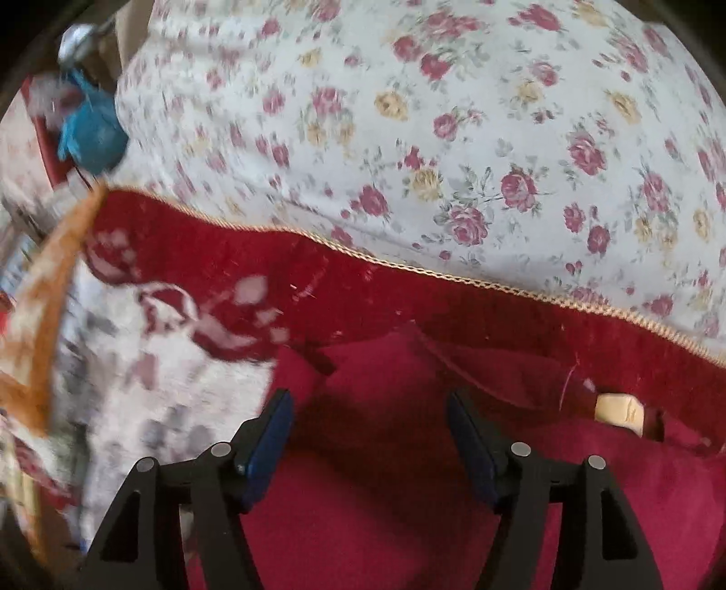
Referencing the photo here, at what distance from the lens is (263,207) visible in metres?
0.255

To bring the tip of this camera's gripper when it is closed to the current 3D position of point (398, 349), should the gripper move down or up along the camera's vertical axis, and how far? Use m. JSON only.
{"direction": "up", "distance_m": 0.022}

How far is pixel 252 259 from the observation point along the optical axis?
0.241 metres

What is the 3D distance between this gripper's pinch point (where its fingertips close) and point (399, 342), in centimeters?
3.8

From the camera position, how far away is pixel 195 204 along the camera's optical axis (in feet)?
0.962

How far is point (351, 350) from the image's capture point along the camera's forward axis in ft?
0.512

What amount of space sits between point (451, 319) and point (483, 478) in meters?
0.133

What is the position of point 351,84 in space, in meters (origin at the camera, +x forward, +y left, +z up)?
(0.157, 0.010, 0.183)

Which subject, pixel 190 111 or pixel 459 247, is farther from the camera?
pixel 190 111

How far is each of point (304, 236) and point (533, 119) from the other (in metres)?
0.217

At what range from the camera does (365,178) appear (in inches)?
7.61

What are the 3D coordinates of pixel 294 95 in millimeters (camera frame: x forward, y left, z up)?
(178, 62, 198)

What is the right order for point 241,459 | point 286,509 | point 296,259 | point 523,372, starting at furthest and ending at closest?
point 296,259 → point 523,372 → point 286,509 → point 241,459

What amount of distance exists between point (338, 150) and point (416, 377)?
176 mm

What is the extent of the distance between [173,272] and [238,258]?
0.102 meters

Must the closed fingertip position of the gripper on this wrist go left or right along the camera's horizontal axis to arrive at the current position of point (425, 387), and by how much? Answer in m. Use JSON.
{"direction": "right", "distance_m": 0.029}

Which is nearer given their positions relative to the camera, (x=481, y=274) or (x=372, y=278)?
(x=481, y=274)

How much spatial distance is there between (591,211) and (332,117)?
0.661ft

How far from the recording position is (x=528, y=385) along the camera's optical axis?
0.134 meters

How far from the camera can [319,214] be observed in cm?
23.1

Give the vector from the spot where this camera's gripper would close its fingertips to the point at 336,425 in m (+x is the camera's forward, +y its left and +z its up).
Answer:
(0.001, 0.016, -0.014)

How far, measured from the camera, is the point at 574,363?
14.7cm

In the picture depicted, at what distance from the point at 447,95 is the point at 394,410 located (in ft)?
0.649

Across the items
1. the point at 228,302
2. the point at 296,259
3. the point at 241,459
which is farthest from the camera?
the point at 296,259

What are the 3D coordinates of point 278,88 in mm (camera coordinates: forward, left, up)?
(181, 80, 214)

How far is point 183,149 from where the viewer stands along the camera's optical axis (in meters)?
0.250
